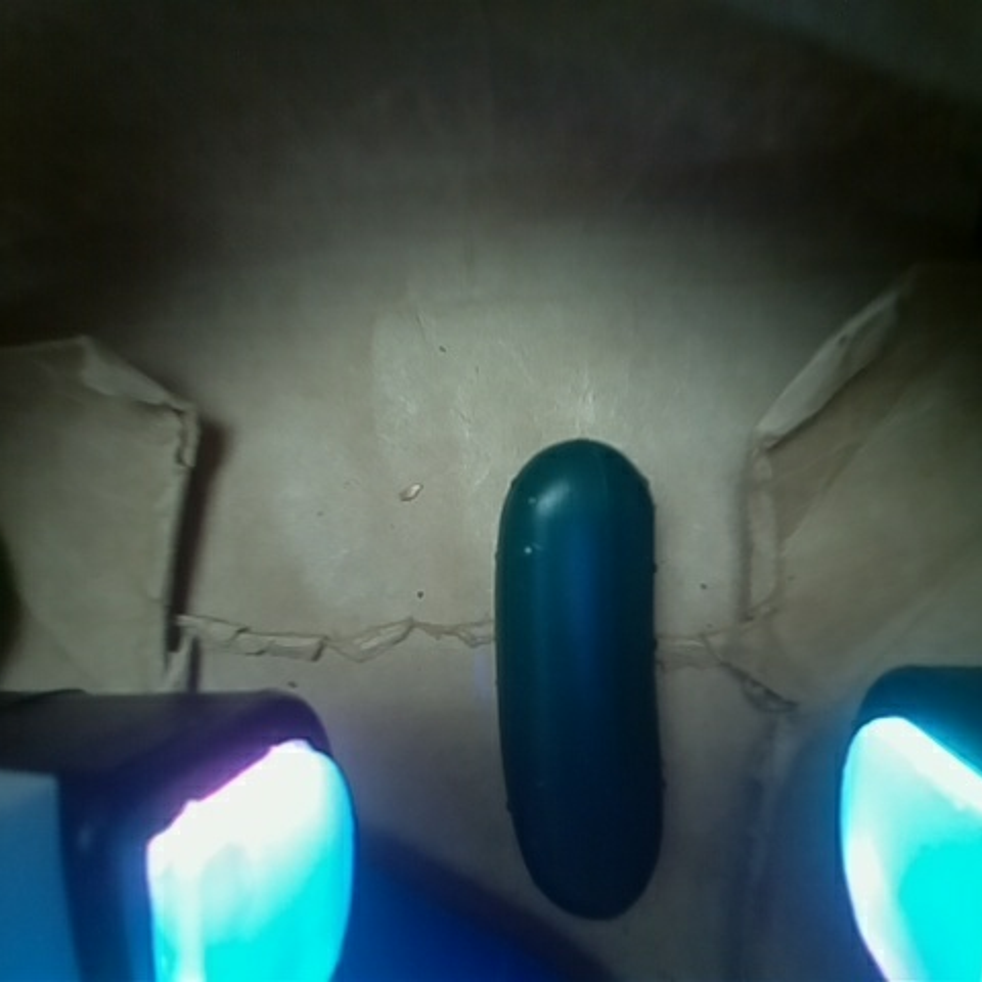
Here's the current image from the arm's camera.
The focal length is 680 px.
Sanity check: how long is the plastic pickle at column 577, row 676 really?
Options: 7 cm | 12 cm
Answer:
7 cm
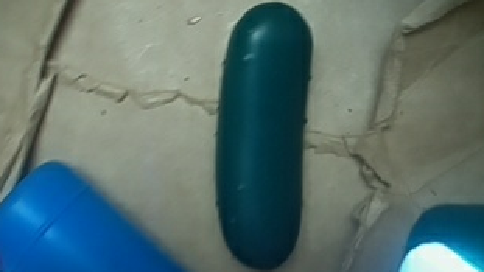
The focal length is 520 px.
Sanity check: how long is the pickle at column 263, row 134 really?
Options: 1 cm | 2 cm | 7 cm | 3 cm
Answer:
7 cm
